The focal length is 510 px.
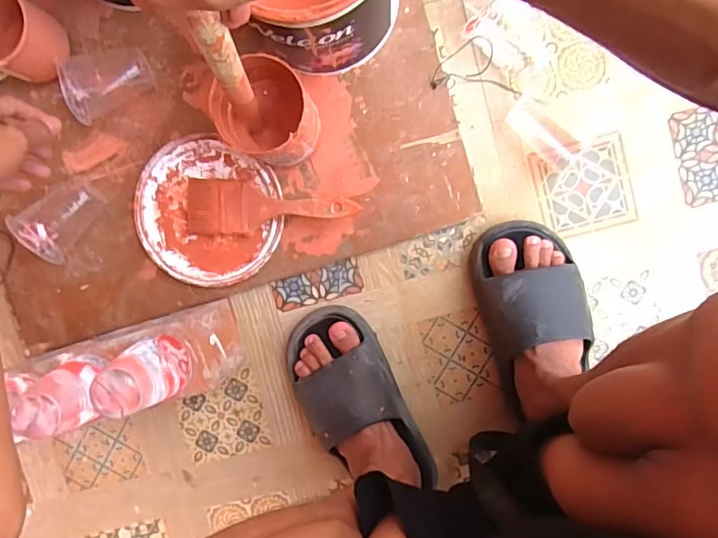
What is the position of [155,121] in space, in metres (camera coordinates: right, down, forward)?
(-0.243, -0.176, 0.603)

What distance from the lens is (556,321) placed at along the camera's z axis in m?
0.52

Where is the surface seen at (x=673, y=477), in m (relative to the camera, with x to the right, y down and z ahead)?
(0.141, 0.093, 0.226)

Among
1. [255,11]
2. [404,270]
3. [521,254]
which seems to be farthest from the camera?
[404,270]

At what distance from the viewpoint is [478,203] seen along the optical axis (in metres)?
0.59

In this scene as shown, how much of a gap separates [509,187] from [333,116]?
0.732ft

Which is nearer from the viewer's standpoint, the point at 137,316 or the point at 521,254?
the point at 521,254

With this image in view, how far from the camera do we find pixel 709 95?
212mm

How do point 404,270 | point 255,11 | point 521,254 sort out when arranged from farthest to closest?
1. point 404,270
2. point 521,254
3. point 255,11

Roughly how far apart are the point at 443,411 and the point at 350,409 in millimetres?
143

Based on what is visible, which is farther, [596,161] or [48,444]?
[48,444]

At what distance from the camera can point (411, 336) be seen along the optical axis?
0.62 metres

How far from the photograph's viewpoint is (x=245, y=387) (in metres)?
0.64

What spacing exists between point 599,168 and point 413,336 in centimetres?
29.5

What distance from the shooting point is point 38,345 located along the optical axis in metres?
0.63

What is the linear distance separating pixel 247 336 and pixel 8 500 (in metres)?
0.39

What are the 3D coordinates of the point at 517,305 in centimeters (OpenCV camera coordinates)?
(16.7, 3.8, 53.0)

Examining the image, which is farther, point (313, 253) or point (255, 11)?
point (313, 253)

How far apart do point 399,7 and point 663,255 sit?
42.0 centimetres

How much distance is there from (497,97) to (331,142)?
0.657ft

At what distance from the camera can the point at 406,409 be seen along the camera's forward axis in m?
0.61

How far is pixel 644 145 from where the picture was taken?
22.83 inches

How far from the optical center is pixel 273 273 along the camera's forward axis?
2.009 feet
